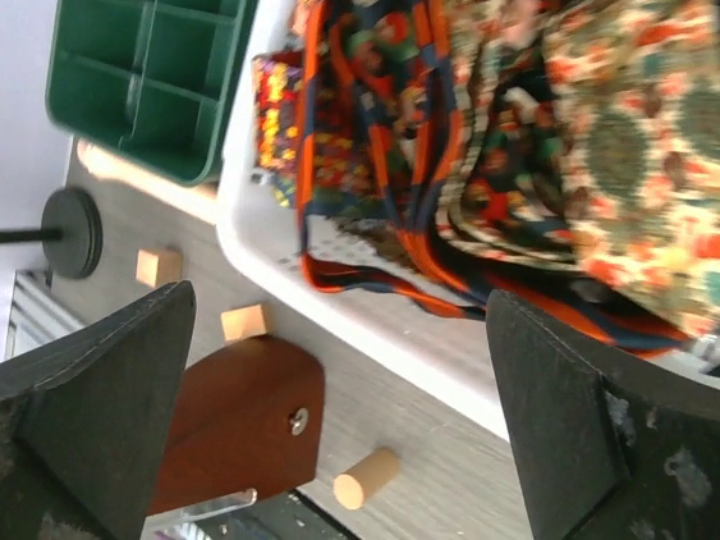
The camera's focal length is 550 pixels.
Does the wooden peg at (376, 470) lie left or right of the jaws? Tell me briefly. Right, as far as I can tell.
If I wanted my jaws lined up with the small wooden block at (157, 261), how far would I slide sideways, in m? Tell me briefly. About 0.174 m left, I think.
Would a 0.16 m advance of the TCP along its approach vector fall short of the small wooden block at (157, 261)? Yep.
